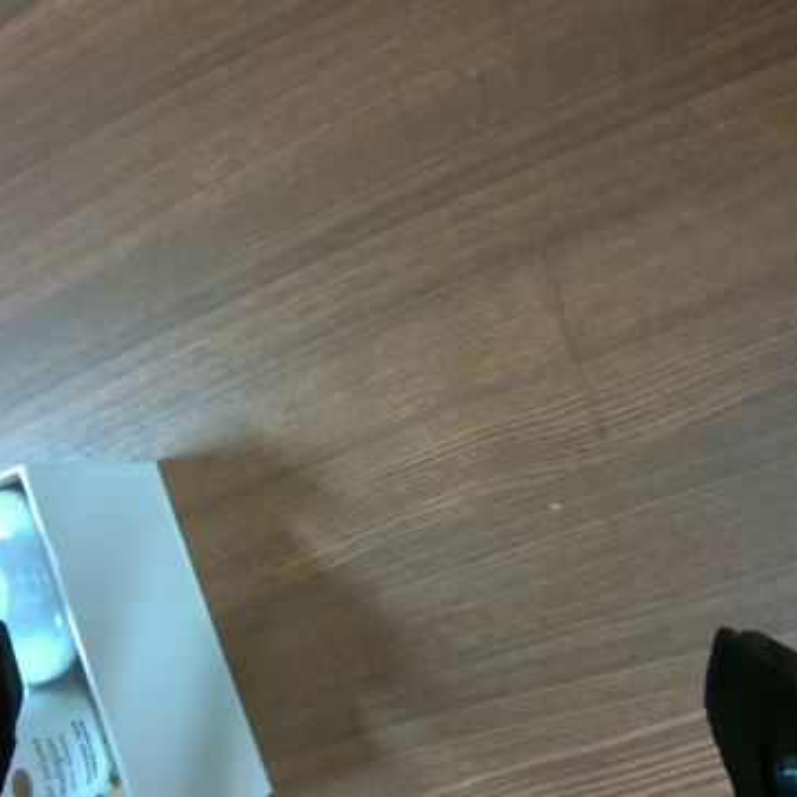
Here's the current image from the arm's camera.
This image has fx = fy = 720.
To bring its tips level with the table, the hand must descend 264mm.
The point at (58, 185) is 0mm above the table.
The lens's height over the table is 358mm.
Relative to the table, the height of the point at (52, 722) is 100mm.
